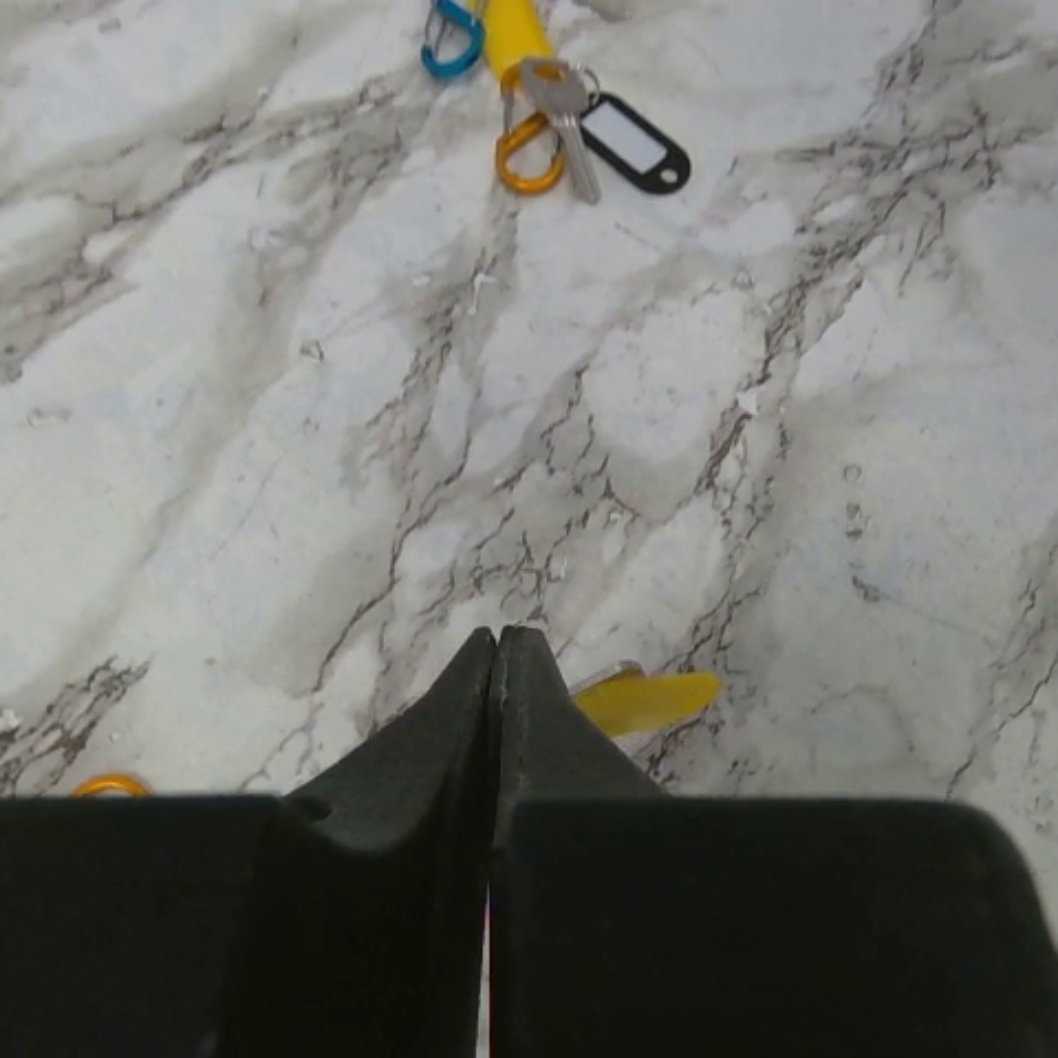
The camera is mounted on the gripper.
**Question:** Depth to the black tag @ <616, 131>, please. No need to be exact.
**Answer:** 29cm.

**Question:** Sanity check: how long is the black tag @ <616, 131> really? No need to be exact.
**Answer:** Estimated 4cm.

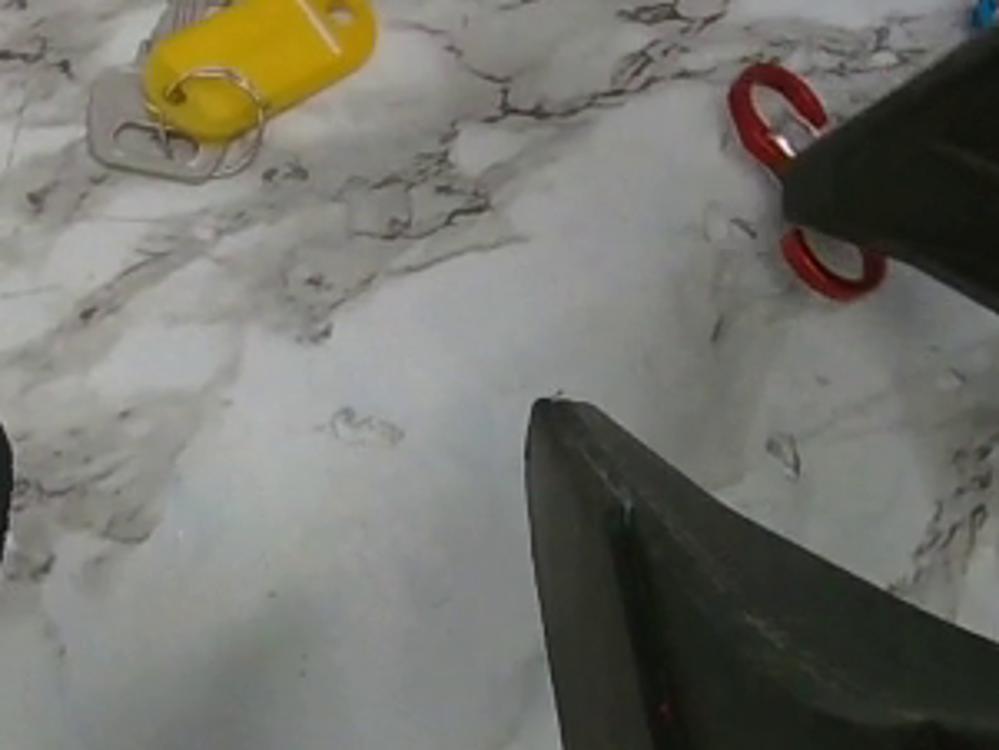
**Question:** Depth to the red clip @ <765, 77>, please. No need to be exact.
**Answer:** 27cm.

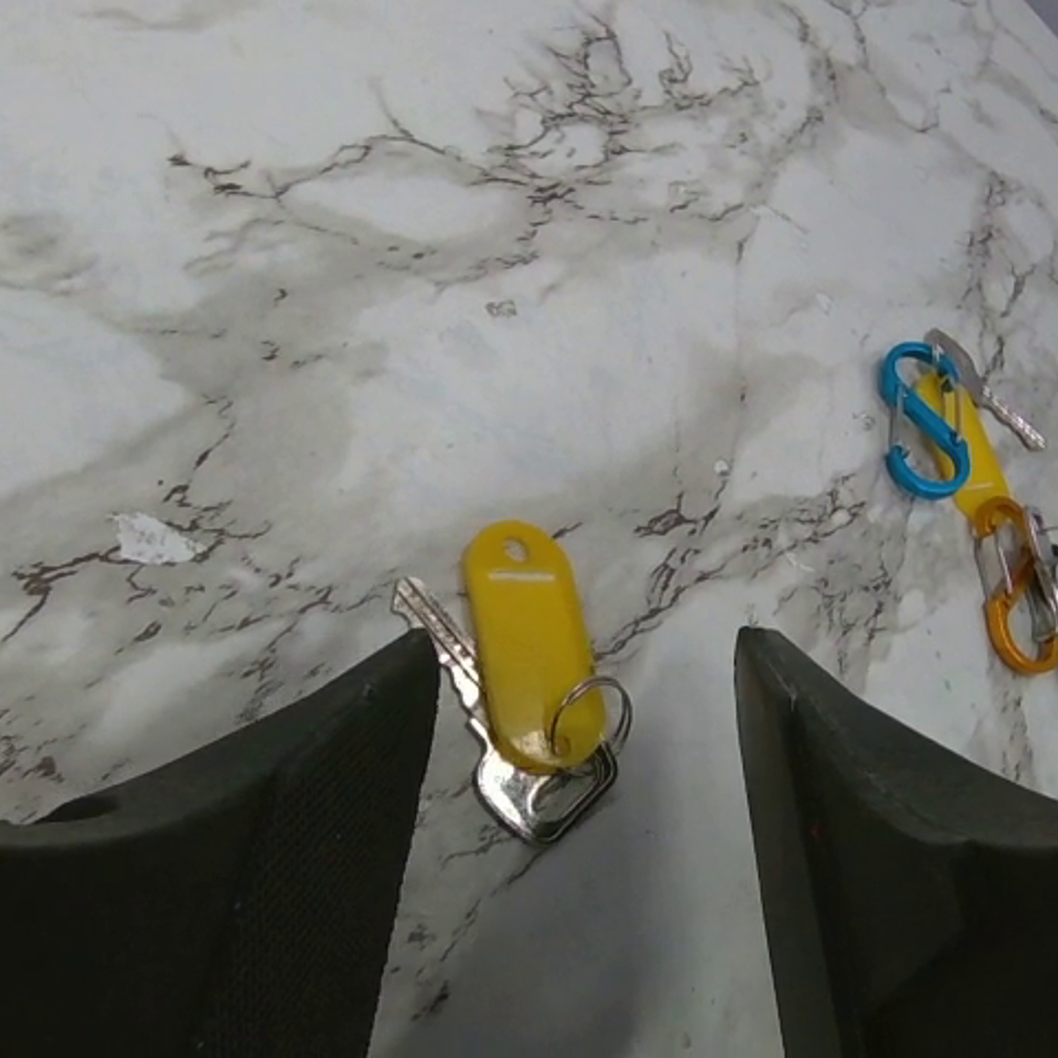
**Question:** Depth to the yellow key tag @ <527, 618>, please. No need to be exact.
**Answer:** 16cm.

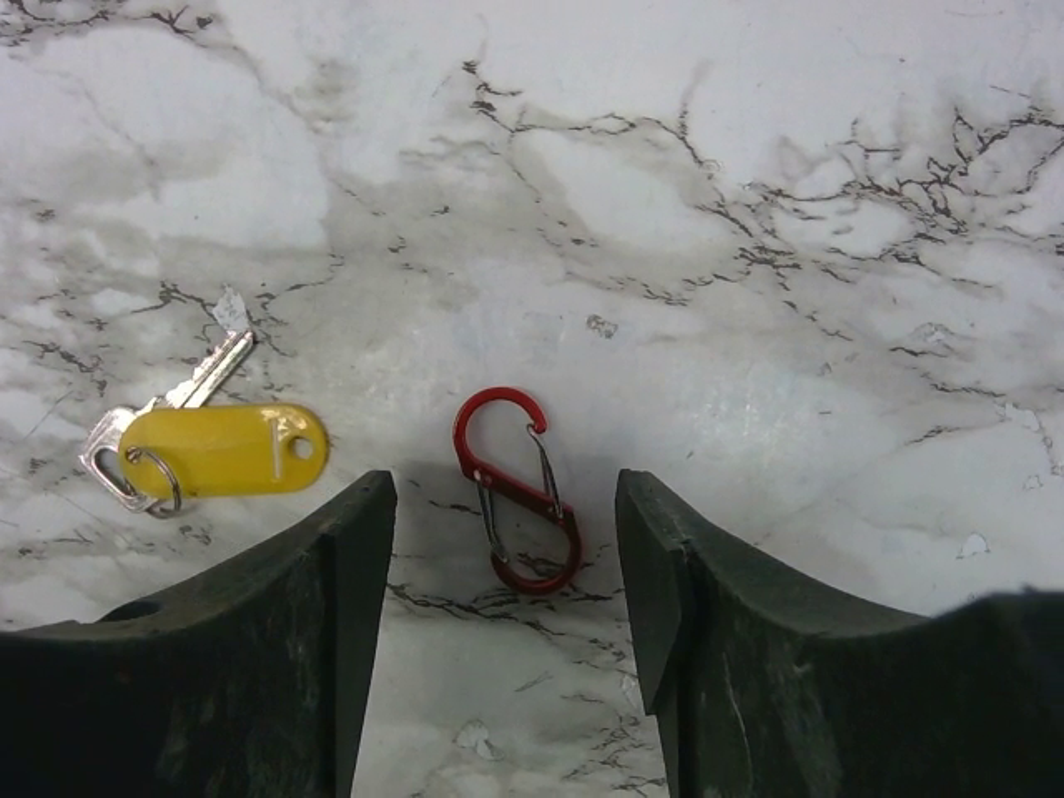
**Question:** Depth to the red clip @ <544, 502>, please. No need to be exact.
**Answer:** 16cm.

